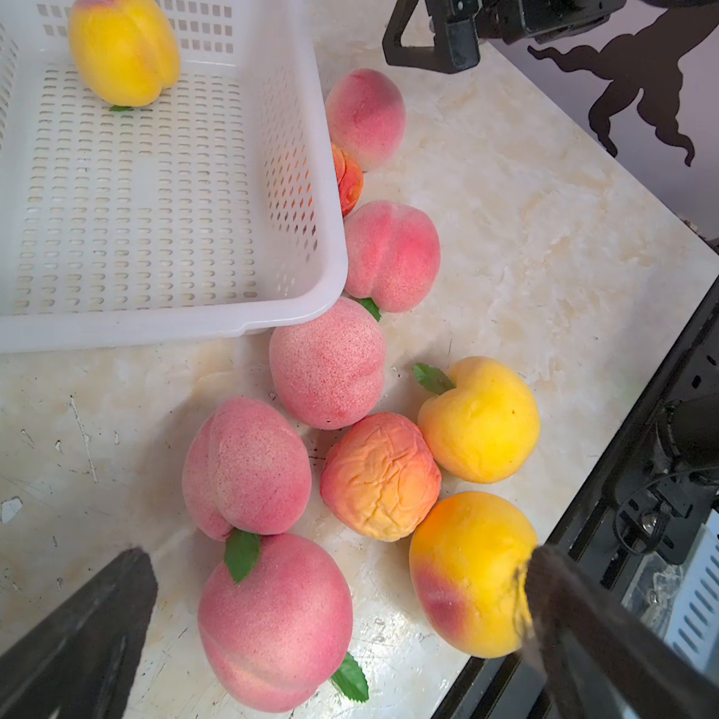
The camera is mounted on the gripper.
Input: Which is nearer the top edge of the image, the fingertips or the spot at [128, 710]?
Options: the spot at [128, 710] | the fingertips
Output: the fingertips
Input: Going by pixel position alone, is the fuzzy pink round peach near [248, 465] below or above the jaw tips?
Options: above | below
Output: above
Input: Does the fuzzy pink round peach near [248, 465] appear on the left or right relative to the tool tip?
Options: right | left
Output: left
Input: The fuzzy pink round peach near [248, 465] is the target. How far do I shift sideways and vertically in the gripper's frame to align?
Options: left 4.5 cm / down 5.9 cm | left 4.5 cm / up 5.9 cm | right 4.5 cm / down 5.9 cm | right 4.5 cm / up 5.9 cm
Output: left 4.5 cm / down 5.9 cm
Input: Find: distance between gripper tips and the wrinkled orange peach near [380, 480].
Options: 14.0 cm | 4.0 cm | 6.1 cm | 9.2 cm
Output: 14.0 cm
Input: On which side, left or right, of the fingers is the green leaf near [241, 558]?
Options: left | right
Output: left
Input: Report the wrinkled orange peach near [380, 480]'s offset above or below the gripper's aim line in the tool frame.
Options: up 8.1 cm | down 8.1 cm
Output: down 8.1 cm
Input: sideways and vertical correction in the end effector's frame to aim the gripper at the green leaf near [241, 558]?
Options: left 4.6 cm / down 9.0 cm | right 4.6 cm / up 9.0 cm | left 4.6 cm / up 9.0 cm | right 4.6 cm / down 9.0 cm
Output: left 4.6 cm / down 9.0 cm
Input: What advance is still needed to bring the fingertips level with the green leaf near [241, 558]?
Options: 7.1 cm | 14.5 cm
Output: 7.1 cm
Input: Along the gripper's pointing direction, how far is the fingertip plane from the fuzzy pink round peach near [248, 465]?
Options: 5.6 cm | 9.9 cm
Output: 9.9 cm
